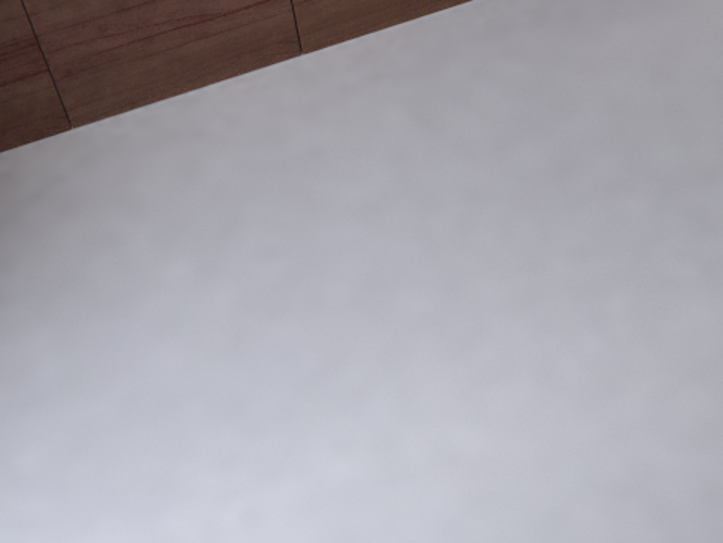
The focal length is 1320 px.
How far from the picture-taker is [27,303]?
1.54 meters

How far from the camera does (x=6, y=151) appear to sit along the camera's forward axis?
171 cm

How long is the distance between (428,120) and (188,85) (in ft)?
1.06

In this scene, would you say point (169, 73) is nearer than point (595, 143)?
No

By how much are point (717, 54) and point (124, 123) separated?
0.77 m

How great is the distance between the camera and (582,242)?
59.1 inches

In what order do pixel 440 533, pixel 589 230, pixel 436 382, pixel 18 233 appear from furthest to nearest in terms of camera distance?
pixel 18 233 > pixel 589 230 > pixel 436 382 > pixel 440 533

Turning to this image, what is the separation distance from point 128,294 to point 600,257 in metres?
0.54

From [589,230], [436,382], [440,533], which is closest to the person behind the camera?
[440,533]

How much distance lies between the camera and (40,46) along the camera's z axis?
1.61 metres

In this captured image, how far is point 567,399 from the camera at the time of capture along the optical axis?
137 cm

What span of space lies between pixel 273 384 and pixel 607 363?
36 cm

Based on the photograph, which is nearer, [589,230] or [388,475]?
[388,475]

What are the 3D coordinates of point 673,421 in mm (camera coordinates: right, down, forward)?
(317, 152, 1341)

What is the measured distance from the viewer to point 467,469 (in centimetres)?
133

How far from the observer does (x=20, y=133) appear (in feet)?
5.56

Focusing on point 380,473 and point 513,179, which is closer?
point 380,473

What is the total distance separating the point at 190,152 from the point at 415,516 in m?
0.60

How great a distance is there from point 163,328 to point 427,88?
1.55ft

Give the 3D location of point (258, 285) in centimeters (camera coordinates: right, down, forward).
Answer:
(-12, 2, 152)

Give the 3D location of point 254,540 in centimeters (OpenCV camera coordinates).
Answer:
(-11, 27, 131)

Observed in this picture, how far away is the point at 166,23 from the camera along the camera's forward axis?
64.8 inches

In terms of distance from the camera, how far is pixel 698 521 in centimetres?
127
